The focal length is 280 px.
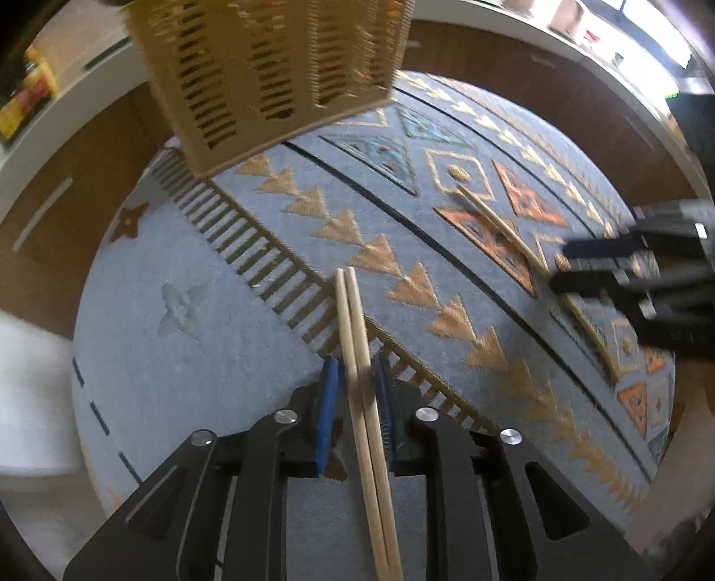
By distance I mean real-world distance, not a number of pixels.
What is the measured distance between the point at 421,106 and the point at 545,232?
153mm

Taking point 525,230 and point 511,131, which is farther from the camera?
point 511,131

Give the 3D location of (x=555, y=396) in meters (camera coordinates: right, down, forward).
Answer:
(0.121, 0.061, 0.128)

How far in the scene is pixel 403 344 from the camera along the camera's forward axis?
0.135m

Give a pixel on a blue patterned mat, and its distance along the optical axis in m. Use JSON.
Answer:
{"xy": [188, 340], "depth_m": 0.128}

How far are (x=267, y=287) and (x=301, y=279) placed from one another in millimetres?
19

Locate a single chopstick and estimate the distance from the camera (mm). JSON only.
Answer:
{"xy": [500, 225], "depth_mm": 161}

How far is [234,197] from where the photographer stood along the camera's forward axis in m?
0.158

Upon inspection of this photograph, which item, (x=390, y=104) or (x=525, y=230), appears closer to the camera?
(x=525, y=230)

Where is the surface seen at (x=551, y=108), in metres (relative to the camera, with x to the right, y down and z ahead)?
(0.624, -0.605, 0.557)

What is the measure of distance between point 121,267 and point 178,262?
54 mm

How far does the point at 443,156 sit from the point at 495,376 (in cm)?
15.6

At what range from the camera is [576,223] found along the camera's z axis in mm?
173

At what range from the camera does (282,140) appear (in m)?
0.174

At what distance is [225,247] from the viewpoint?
0.147 m

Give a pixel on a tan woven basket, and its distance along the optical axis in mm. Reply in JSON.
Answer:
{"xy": [267, 71], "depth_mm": 118}

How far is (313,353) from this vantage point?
0.430 feet

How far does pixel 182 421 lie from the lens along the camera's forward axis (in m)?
0.114

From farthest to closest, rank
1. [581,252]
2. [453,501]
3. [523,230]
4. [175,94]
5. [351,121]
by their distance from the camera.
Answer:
1. [351,121]
2. [523,230]
3. [581,252]
4. [175,94]
5. [453,501]

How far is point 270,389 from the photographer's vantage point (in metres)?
0.124
